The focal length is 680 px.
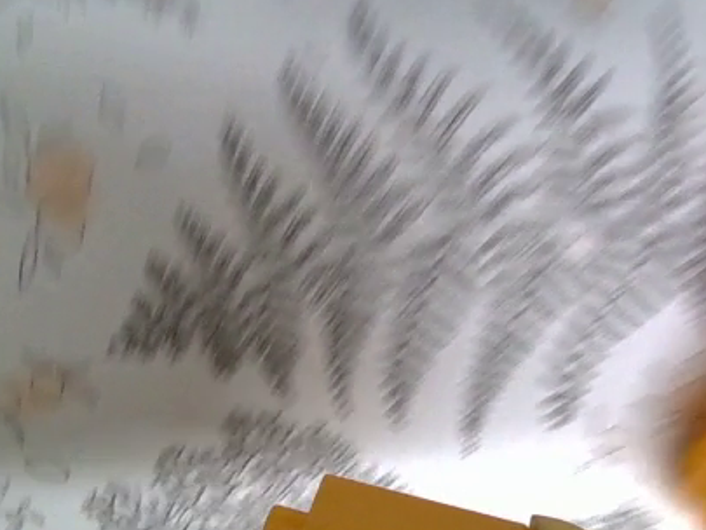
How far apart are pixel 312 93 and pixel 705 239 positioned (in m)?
0.100

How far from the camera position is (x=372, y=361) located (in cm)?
15.2

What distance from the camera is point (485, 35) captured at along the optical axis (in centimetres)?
15.6

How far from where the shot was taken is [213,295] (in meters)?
0.148

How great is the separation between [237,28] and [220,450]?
0.091 m

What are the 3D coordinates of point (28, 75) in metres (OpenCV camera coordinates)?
(-0.066, -0.038, 0.143)

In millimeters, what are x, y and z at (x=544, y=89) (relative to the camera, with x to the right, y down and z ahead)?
(44, -40, 158)

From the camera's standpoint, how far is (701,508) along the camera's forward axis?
14.8cm

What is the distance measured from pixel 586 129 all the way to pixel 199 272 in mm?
94

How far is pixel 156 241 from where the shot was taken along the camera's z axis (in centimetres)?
14.6

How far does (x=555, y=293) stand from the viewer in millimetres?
158

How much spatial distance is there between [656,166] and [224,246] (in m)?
0.103

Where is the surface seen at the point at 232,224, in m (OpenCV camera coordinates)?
(-0.026, -0.009, 0.148)

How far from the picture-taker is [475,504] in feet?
0.508

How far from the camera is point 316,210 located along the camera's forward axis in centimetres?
15.1

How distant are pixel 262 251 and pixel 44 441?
2.41 inches

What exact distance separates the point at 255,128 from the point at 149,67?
25mm

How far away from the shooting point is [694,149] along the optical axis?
16.3cm
